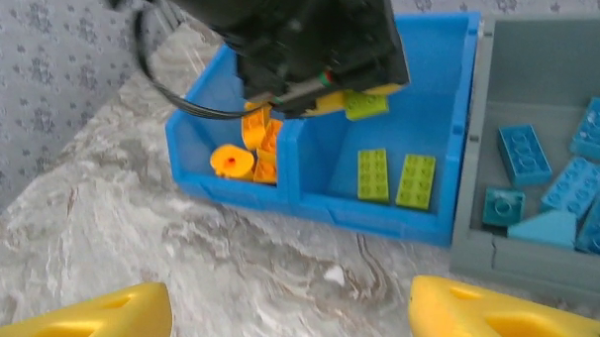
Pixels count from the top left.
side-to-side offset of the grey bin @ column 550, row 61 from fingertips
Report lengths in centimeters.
Right by 27.7 cm.
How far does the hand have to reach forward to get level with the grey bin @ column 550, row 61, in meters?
0.328 m.
